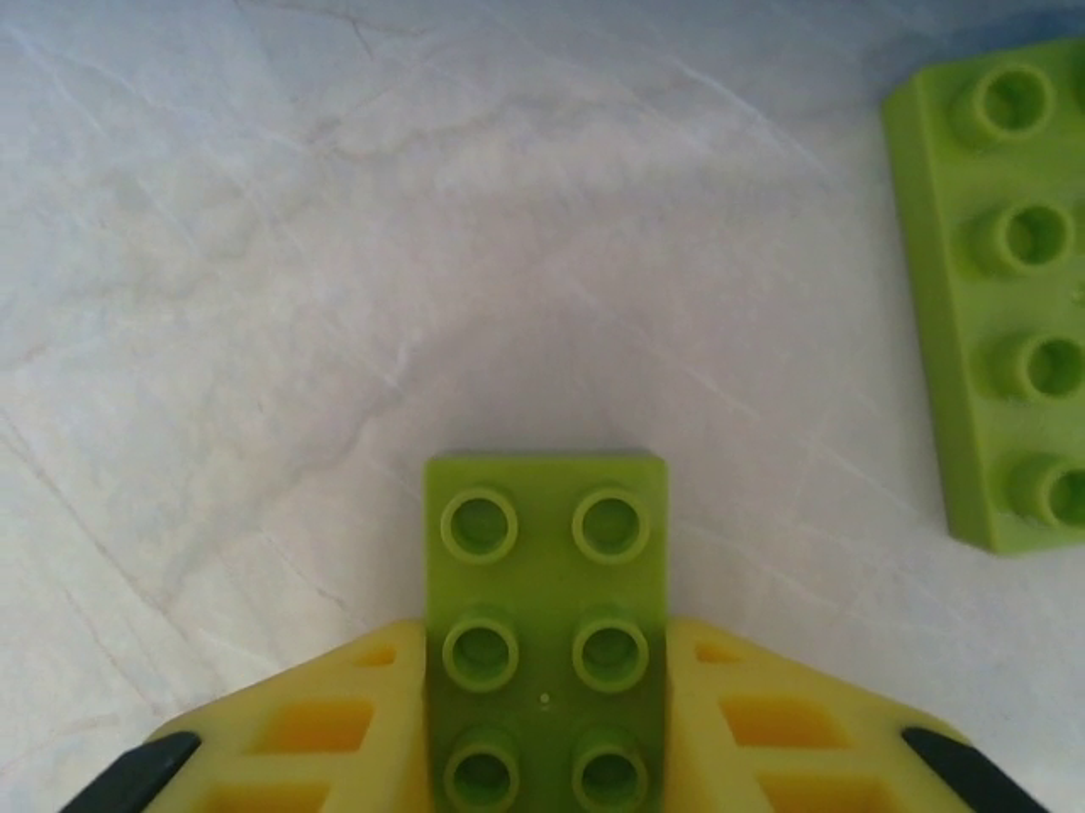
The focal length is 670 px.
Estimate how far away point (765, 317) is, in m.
0.09
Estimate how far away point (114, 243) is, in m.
0.10
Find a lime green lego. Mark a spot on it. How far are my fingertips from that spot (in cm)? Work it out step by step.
Where the fingertips would meet: pixel (545, 659), depth: about 9.3 cm
Lime green lego: pixel (985, 134), depth: about 8.1 cm
Ahead = object depth - fingertip depth = 8.1 - 9.3 = -1.2 cm
Right of the fingertips: about 5.4 cm
Down from the fingertips: about -6.9 cm
Distance = sqrt(ahead^2 + right^2 + down^2) = sqrt((-1.2)^2 + 5.4^2 + (-6.9)^2) = 8.8 cm
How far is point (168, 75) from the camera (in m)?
0.09
